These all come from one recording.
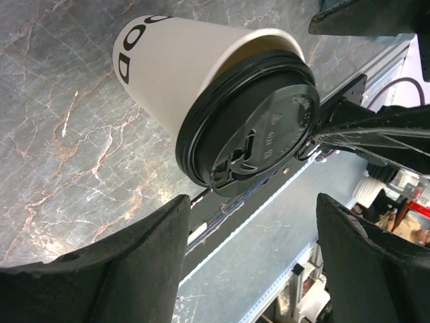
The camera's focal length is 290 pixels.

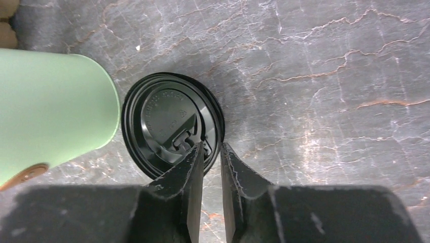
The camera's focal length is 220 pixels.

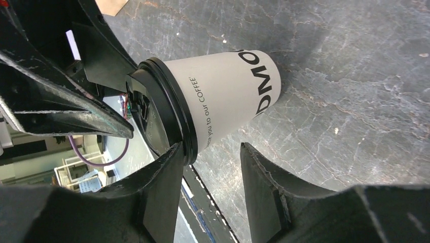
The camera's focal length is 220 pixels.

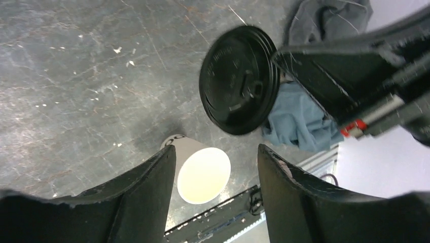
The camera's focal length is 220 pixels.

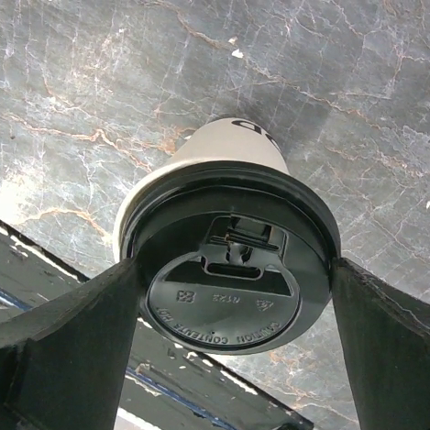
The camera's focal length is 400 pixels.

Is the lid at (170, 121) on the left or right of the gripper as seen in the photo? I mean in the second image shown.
left

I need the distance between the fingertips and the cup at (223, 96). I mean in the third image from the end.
0.039m

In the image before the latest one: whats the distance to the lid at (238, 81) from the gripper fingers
0.072m

